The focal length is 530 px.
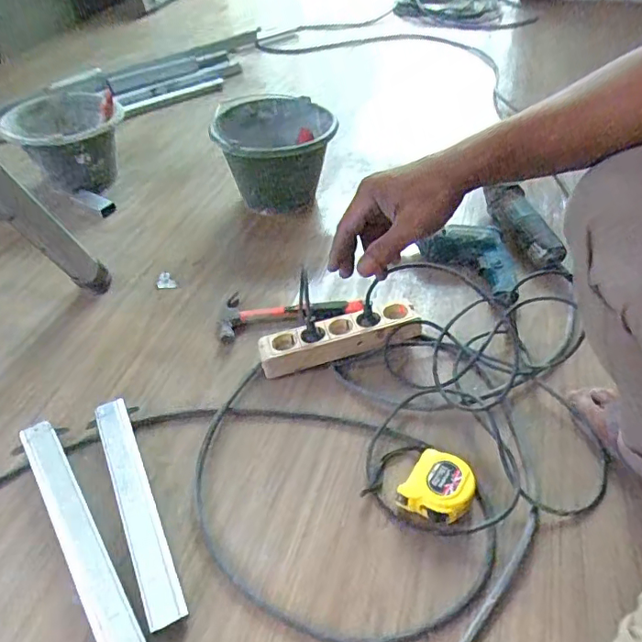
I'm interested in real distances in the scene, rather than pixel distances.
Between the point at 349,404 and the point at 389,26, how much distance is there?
1739mm

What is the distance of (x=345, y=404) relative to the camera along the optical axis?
75.8 cm

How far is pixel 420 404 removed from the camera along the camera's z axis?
2.433ft

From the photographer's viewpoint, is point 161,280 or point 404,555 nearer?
point 404,555

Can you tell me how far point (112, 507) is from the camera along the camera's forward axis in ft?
2.04

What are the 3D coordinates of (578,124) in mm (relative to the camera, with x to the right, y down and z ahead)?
(223, -171, 461)

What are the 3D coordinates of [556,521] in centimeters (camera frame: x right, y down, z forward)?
(27.7, 23.6, 62.6)

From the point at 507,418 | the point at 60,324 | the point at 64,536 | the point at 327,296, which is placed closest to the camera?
the point at 64,536

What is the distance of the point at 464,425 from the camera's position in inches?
28.46

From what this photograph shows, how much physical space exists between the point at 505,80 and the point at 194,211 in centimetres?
101.7

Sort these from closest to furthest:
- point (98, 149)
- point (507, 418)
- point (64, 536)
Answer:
point (64, 536) < point (507, 418) < point (98, 149)

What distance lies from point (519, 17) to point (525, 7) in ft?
0.23

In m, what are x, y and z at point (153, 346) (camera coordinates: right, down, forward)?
(-0.263, 0.040, 0.835)

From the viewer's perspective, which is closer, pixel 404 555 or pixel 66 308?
pixel 404 555

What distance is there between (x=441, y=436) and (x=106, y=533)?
0.43m

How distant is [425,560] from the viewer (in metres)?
0.61

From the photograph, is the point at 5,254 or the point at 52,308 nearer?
the point at 52,308

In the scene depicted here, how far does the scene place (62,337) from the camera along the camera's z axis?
2.748 ft

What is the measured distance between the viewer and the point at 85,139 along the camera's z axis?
103.9 cm

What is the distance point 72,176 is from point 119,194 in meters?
0.09

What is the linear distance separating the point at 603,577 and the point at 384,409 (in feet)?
1.04

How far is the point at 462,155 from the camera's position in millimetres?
454

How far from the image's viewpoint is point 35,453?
2.200ft
